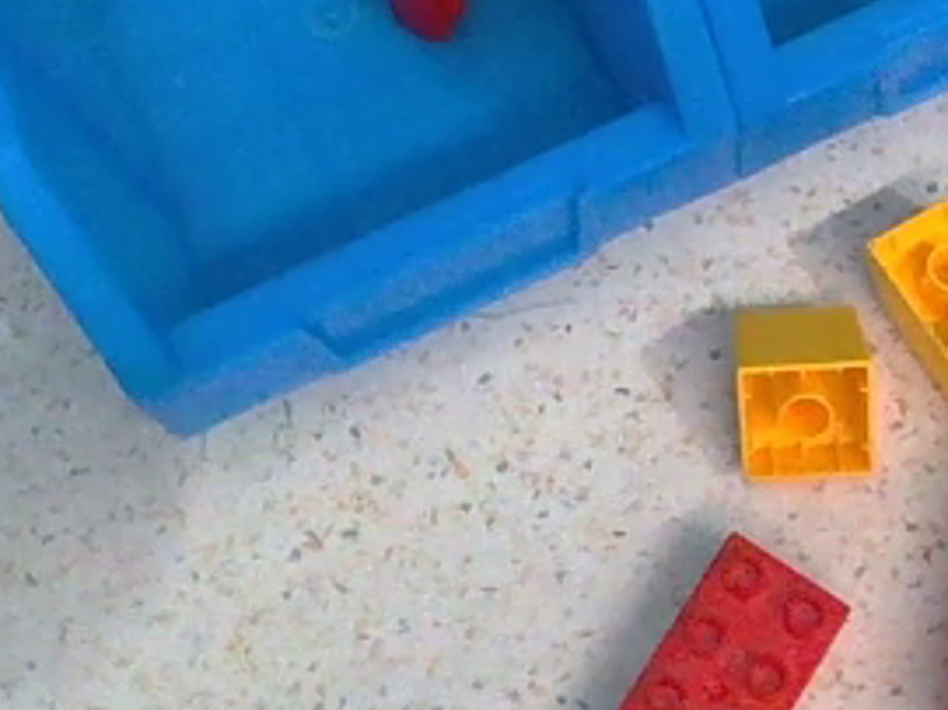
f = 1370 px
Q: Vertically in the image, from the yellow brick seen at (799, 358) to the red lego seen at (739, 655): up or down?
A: Down
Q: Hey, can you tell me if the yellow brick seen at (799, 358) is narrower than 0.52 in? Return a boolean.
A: False
